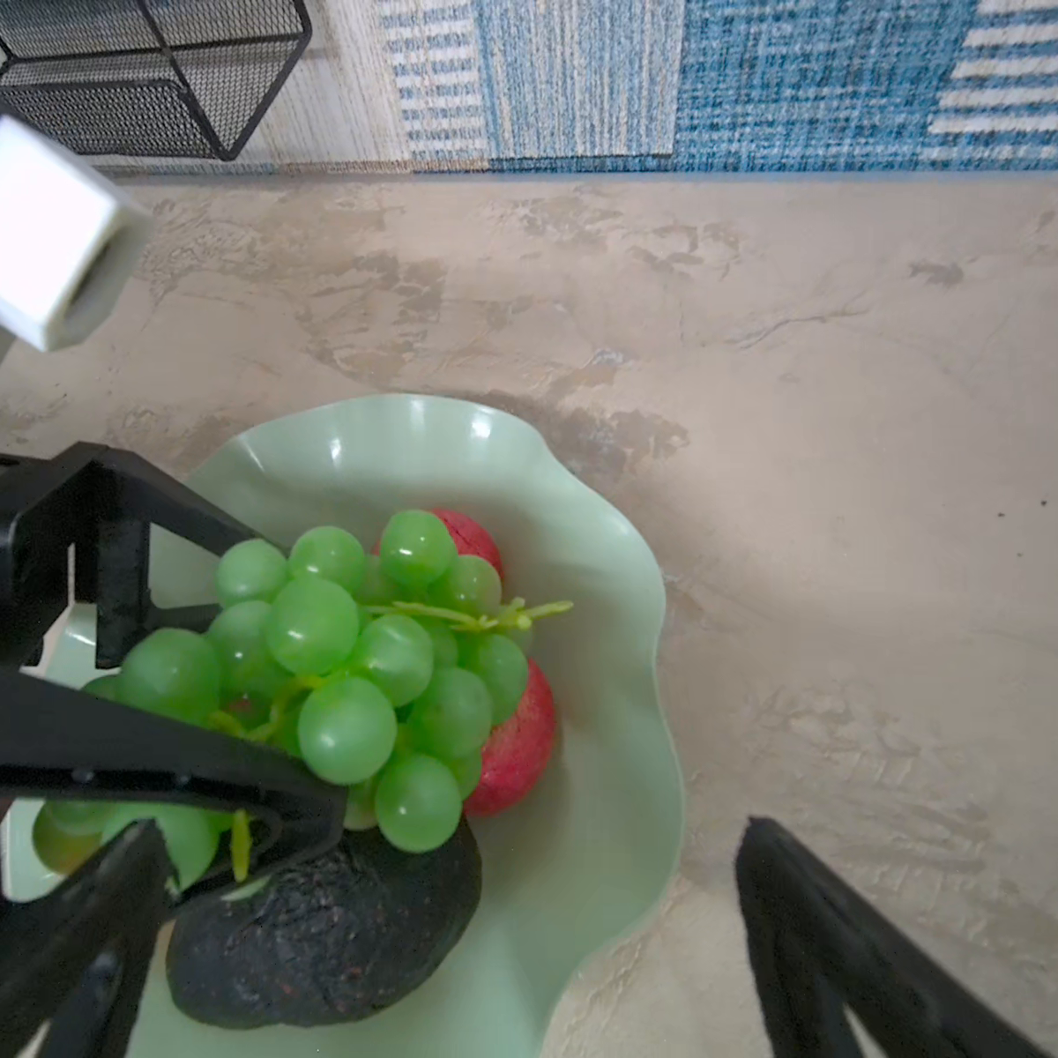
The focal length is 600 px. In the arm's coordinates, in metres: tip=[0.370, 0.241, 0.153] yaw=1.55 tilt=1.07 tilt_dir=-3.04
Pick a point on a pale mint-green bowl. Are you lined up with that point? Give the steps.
Pale mint-green bowl: at (582, 850)
Where the gripper would land, going straight down: (520, 898)
Offset right in the picture ≈ 0.019 m
Offset up in the picture ≈ 0.009 m
Picture right, in the arm's axes = (cos(yaw), sin(yaw)) = (cos(1.55), sin(1.55)) = (0.021, 1.000)
Picture up, in the arm's axes = (-sin(yaw), cos(yaw)) = (-1.000, 0.021)
Move = offset right × picture right + offset up × picture up = 0.019 × (0.021, 1.000) + 0.009 × (-1.000, 0.021) = (-0.009, 0.019) m
New position = tip + move = (0.370, 0.241) + (-0.009, 0.019) = (0.361, 0.260) m
Distance to move = √((-0.009)² + 0.019²) = 0.021 m
Lined up (within 0.02 m)? 0.021 ≥ 0.02, so no
